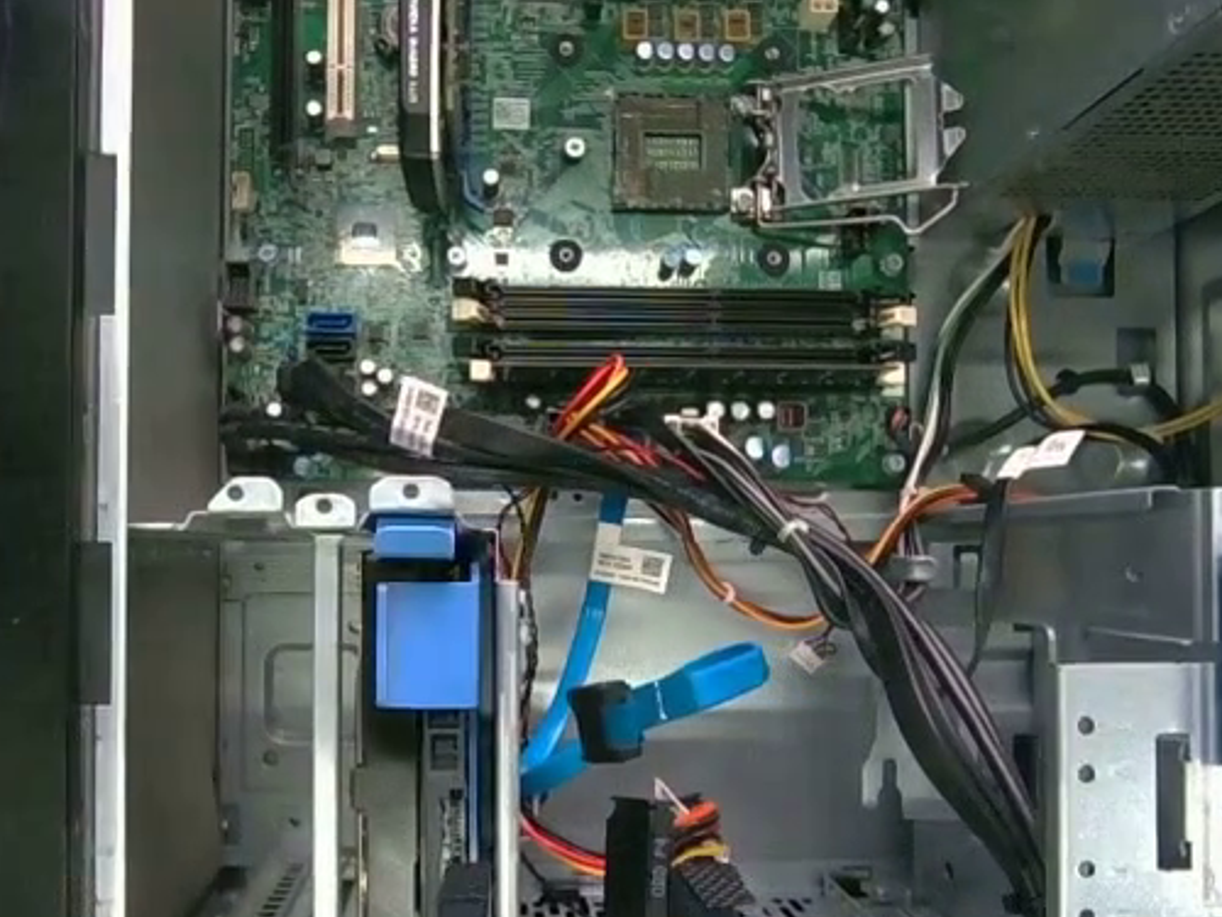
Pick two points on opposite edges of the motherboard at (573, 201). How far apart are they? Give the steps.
True span: about 23.9 cm
Endpoints: (227, 190), (903, 212)
Span in the image = sqrt((903 - 227)^2 + (212 - 190)^2) = 676 px
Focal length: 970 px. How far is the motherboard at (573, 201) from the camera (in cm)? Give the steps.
Depth = focal length * true span / span in the image = 970 * 23.9 / 676 = 34.3 cm
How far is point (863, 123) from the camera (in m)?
0.35
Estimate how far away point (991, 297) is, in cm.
35.8
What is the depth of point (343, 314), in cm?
33.4
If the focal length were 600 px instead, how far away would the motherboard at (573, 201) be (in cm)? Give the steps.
Depth = focal length * true span / span in the image = 600 * 23.9 / 676 = 21.2 cm
